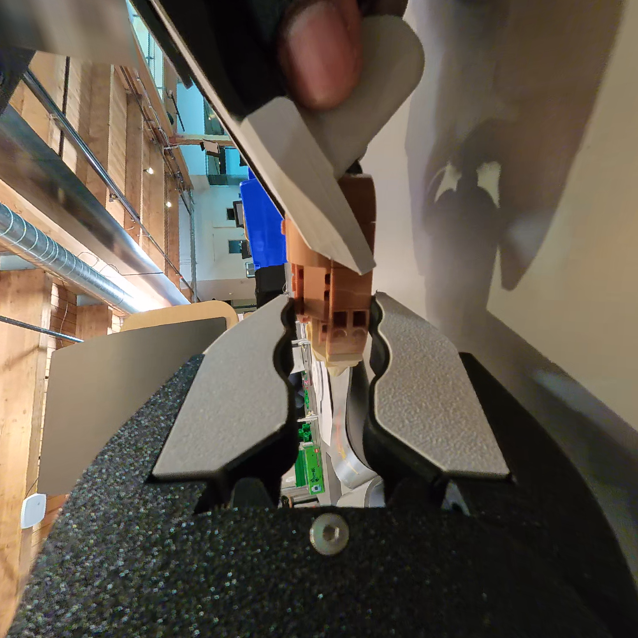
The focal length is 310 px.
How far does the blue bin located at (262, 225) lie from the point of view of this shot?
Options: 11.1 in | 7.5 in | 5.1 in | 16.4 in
16.4 in
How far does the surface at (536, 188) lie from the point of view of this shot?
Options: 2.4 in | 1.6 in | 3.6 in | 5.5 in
3.6 in
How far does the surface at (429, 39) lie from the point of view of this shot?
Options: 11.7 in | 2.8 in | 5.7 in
5.7 in
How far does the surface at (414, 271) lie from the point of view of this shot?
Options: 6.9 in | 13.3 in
6.9 in
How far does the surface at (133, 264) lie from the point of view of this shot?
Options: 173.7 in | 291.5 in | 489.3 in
173.7 in
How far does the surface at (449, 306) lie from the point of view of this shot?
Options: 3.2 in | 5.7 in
5.7 in
